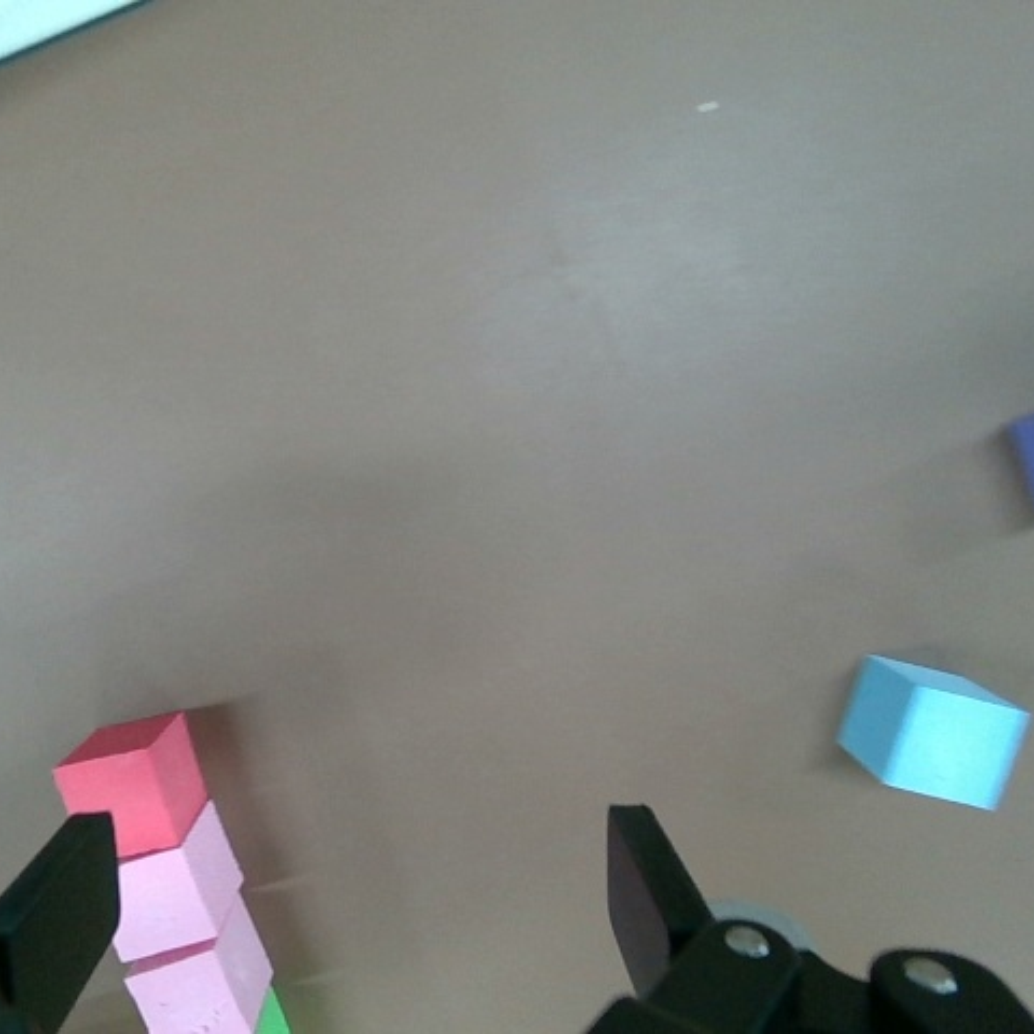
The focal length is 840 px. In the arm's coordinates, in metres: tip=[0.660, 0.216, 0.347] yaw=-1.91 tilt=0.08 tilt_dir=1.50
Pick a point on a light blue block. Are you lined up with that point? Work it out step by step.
Light blue block: at (931, 733)
Spot straight below the gripper: (438, 539)
Error right in the image ≈ 0.271 m
Error up in the image ≈ -0.100 m
Image right, in the arm's axes = (cos(yaw), sin(yaw)) = (cos(-1.91), sin(-1.91)) = (-0.333, -0.943)
Image up, in the arm's axes = (-sin(yaw), cos(yaw)) = (0.943, -0.333)
Move = error right × image right + error up × image up = 0.271 × (-0.333, -0.943) + (-0.100) × (0.943, -0.333) = (-0.185, -0.222) m
Goal = tip + move = (0.660, 0.216) + (-0.185, -0.222) = (0.475, -0.006) m
Distance to move = √((-0.185)² + (-0.222)²) = 0.289 m
Lined up (within 0.02 m)? 0.289 ≥ 0.02, so no
